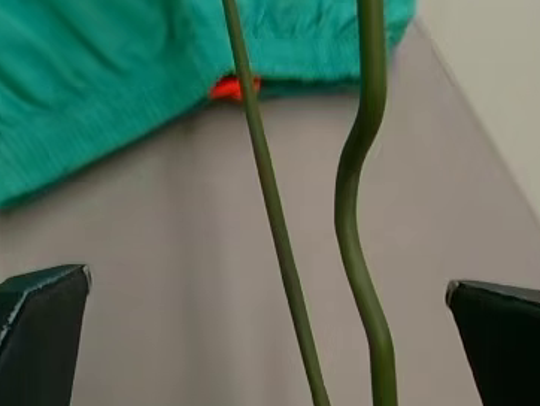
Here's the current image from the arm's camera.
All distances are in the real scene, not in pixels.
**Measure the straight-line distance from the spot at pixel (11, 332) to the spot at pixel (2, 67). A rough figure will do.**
~21 cm

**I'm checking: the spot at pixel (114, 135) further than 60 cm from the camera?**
No

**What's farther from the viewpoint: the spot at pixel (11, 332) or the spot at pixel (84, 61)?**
The spot at pixel (84, 61)

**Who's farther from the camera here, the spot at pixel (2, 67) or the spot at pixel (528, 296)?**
The spot at pixel (2, 67)

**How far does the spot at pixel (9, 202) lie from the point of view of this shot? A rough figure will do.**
~22 cm

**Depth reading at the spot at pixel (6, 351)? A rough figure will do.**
~6 cm

